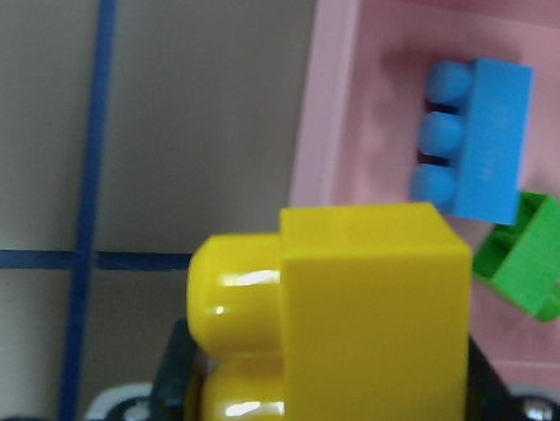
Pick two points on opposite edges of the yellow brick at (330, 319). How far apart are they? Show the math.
Real span ≈ 6.1 cm
Edges: (188, 319), (468, 319)
Span in pixels = 468 − 188 = 280 px
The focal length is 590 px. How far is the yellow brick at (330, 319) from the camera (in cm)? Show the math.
Depth = focal length × real span / span in pixels = 590 × 6.1 / 280 = 12.9 cm
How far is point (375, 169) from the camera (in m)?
0.362
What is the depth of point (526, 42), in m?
0.389
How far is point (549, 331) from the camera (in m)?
0.384
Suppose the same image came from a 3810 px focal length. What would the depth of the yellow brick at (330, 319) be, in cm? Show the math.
Depth = focal length × real span / span in pixels = 3810 × 6.1 / 280 = 83.0 cm
